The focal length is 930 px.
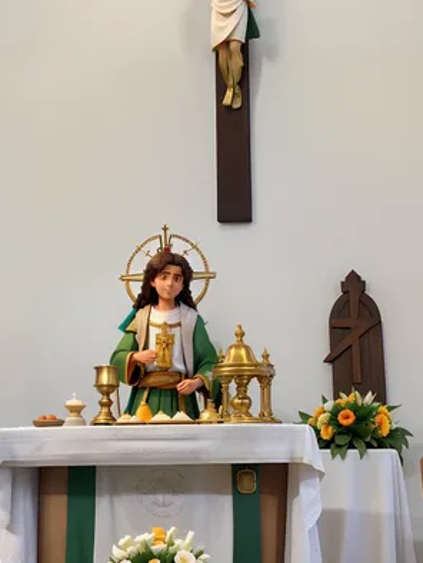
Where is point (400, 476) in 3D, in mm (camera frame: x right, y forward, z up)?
(898, 4462, -925)

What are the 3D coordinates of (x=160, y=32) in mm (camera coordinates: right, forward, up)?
(-307, 5611, 1508)

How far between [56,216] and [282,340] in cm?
150

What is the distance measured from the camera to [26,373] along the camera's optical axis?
5.25 meters

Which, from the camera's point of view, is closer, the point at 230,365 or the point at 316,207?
the point at 230,365

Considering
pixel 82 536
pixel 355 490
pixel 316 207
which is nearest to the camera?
pixel 82 536

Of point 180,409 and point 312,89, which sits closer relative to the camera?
point 180,409

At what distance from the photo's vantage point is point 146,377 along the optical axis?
4.19 metres

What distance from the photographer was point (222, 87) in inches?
215

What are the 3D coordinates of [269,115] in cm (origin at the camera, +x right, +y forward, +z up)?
(34, 548, 98)

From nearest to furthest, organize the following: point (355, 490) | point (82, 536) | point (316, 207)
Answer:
point (82, 536)
point (355, 490)
point (316, 207)

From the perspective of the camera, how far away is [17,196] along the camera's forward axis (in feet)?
17.9

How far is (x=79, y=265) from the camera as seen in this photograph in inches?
211

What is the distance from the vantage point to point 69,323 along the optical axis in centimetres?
530

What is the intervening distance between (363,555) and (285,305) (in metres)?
1.46

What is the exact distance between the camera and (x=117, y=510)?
375 cm

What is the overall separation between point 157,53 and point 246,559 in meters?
3.16

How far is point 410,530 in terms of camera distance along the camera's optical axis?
174 inches

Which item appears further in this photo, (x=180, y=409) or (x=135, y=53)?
(x=135, y=53)

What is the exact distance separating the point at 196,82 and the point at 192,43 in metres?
0.25

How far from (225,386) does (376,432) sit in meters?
0.97

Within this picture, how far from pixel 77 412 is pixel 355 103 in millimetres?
2576

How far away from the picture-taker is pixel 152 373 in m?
4.19
